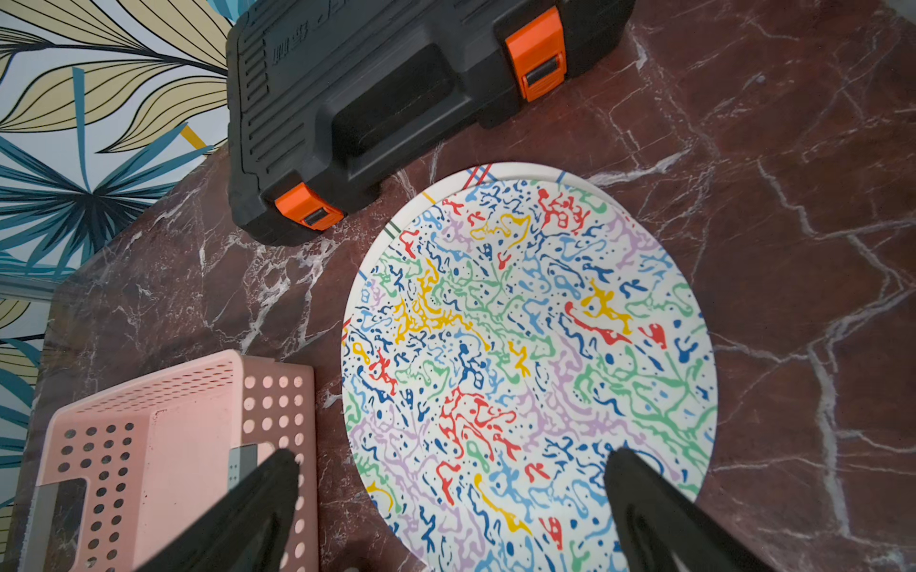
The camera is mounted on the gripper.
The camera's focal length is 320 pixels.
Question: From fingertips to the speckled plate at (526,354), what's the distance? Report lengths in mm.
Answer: About 138 mm from the speckled plate at (526,354).

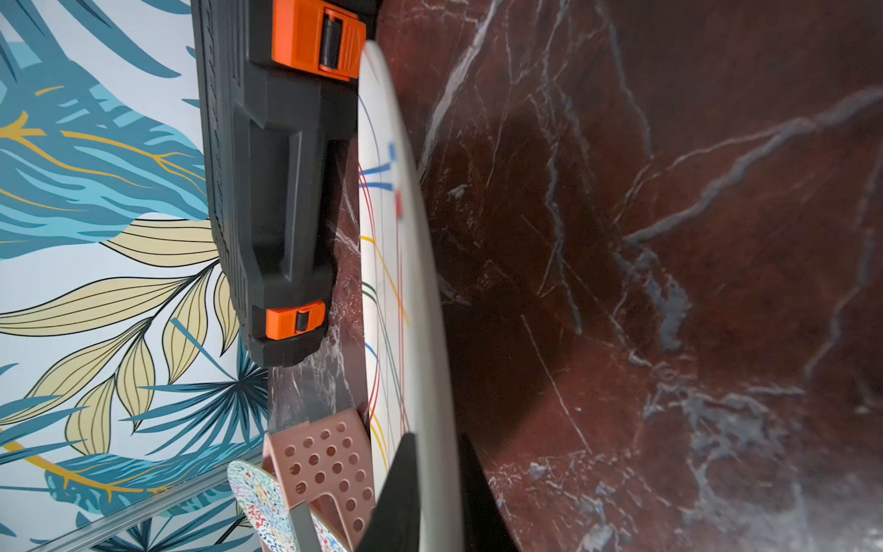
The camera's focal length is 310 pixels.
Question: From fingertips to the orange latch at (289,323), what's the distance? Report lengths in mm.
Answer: About 252 mm from the orange latch at (289,323).

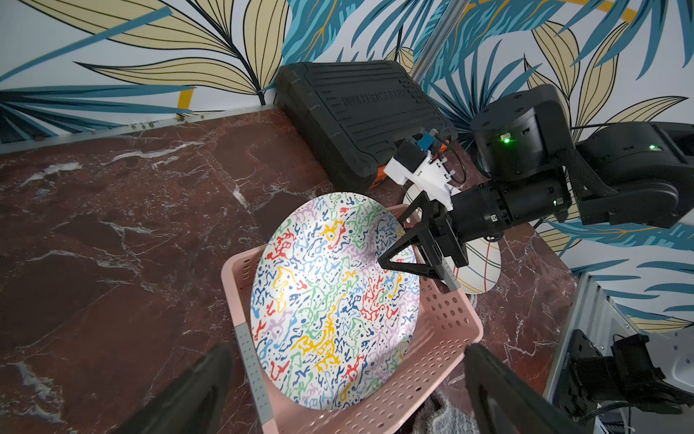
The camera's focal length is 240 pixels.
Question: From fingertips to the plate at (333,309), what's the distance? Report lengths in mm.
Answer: About 223 mm from the plate at (333,309).

